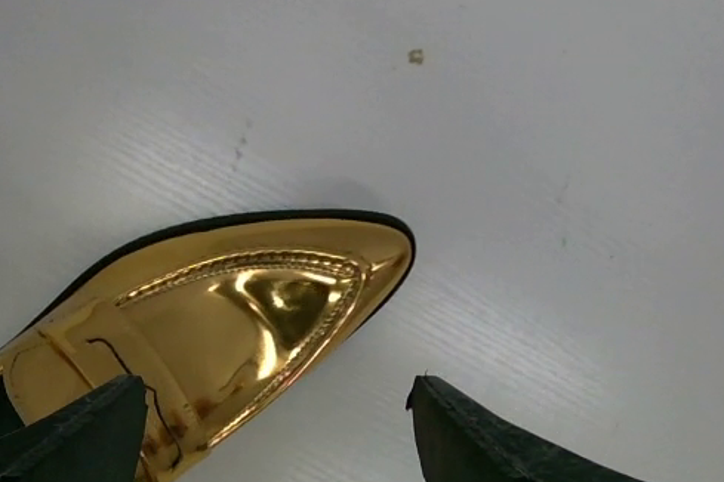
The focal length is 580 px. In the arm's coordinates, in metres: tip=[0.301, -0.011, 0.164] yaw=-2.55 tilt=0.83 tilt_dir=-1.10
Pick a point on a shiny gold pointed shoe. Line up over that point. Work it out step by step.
Shiny gold pointed shoe: pixel (215, 308)
Spot straight below the gripper: (256, 343)
Error right in the image ~ -0.017 m
Error up in the image ~ 0.015 m
Image right, in the arm's axes = (cos(yaw), sin(yaw)) = (cos(-2.55), sin(-2.55)) = (-0.830, -0.558)
Image up, in the arm's axes = (-sin(yaw), cos(yaw)) = (0.558, -0.830)
Move = error right * image right + error up * image up = -0.017 * (-0.830, -0.558) + 0.015 * (0.558, -0.830) = (0.022, -0.003) m
Goal = tip + move = (0.301, -0.011) + (0.022, -0.003) = (0.323, -0.014) m
Distance to move = sqrt(0.022**2 + (-0.003)**2) = 0.022 m
Lined up to begin with (within 0.02 m)? 0.022 >= 0.02, so no
